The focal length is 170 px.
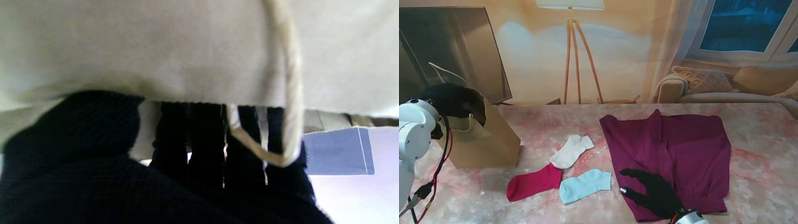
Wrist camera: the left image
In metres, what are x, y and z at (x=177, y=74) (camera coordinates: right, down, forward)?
(-0.010, -0.014, 0.070)

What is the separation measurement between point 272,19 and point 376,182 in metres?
0.523

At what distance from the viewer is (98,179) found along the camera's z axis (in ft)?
0.172

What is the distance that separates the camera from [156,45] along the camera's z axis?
65 millimetres

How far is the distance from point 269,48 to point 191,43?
30 mm

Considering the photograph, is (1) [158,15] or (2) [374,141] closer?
(1) [158,15]

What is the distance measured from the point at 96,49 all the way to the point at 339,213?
54.2 cm

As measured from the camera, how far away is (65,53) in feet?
0.209

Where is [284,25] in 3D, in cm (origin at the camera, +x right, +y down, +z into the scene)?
(3.0, -3.0, 6.0)

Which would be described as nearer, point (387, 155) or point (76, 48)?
point (76, 48)

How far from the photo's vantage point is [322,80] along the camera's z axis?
0.226 ft

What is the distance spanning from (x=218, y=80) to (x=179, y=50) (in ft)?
0.065

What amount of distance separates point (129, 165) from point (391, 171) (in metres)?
0.562

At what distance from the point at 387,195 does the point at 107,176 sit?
0.571 metres

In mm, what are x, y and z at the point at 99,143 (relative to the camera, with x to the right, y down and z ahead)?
(-36, 12, 59)

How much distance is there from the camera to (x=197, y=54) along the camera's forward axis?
0.220ft

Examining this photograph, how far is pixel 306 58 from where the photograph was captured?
66mm

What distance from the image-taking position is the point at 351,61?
2.56 inches

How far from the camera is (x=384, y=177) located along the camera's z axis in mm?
373

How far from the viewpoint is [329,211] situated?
38.6 centimetres

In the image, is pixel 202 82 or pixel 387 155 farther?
pixel 387 155
